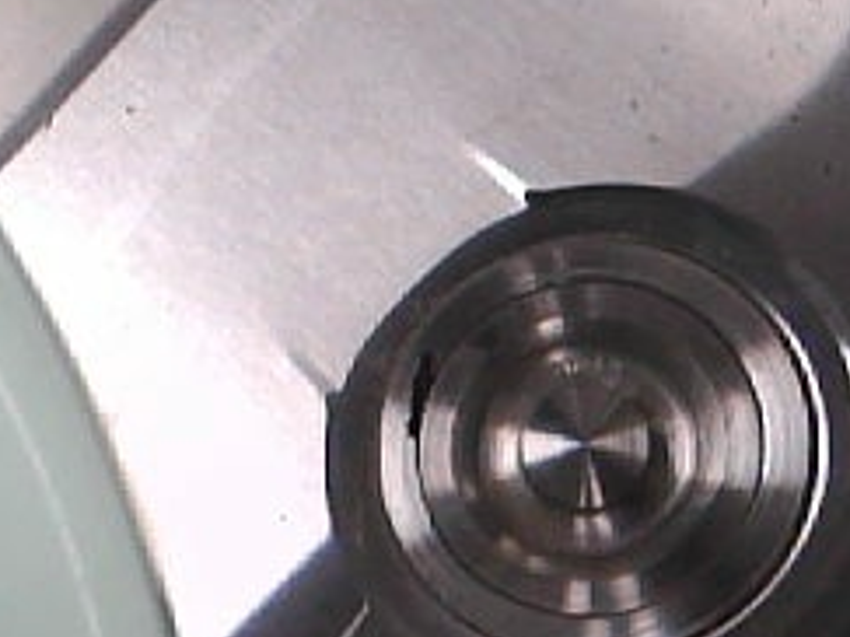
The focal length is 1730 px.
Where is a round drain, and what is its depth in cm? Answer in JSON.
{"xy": [589, 439], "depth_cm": 44.7}
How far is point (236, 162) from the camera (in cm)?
48.3
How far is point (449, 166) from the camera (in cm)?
46.6
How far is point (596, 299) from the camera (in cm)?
45.1
